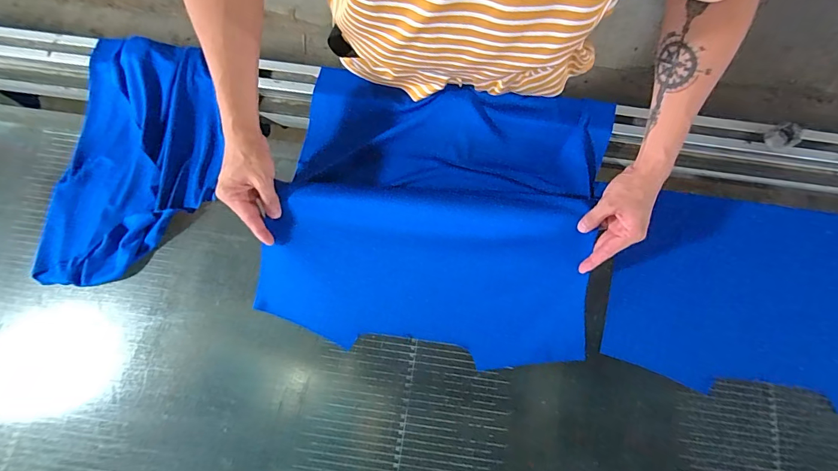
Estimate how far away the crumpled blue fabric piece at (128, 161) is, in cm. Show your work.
Edge pixels: (166, 44), (96, 285)
True size ≈ 38.7 cm
Apparent size = √((166 − 96)² + (285 − 44)²) = 251 px
Focal length ≈ 400 px
Depth = focal length × true size / apparent size = 400 × 38.7 / 251 = 61.7 cm
